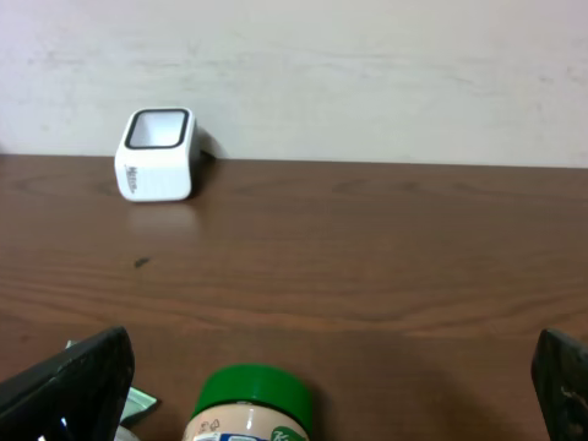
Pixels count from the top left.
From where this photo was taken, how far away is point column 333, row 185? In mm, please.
551 millimeters
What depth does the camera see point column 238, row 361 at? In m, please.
0.302 meters
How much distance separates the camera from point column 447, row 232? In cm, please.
44.1 centimeters
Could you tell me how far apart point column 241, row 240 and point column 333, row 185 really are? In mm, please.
172 millimeters
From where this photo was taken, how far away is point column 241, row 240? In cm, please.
44.0 centimeters
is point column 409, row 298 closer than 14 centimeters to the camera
No
